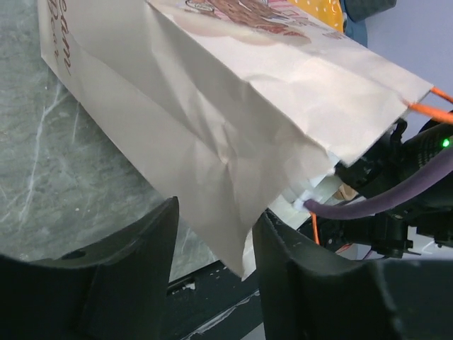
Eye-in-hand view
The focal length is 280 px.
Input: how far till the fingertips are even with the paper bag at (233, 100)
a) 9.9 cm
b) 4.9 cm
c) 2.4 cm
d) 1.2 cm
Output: c
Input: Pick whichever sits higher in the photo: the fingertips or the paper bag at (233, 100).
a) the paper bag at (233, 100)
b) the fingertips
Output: a
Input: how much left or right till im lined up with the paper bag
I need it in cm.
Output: Right 0.9 cm.
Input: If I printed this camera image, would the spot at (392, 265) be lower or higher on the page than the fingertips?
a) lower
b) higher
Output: a
